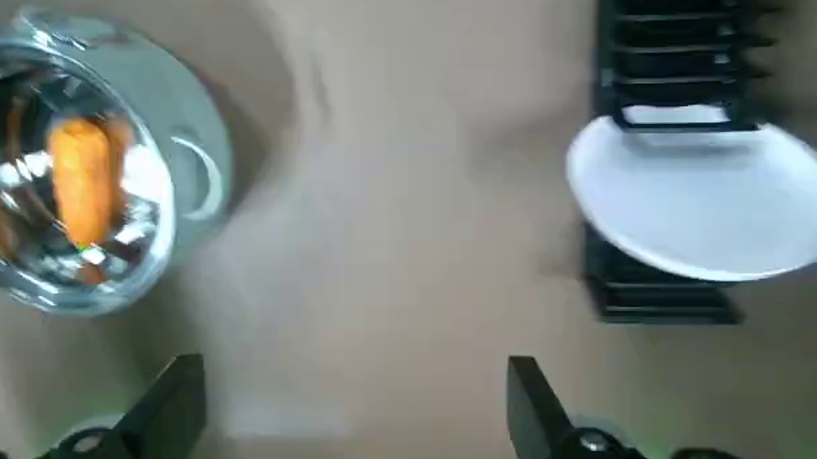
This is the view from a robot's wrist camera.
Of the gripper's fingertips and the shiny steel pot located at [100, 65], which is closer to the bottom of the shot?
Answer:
the gripper's fingertips
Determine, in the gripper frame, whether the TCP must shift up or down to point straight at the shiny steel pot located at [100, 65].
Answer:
up
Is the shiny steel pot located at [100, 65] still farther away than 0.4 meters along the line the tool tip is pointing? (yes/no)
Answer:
no
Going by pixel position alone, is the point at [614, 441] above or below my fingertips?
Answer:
below
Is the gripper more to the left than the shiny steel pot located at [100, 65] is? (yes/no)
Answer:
no
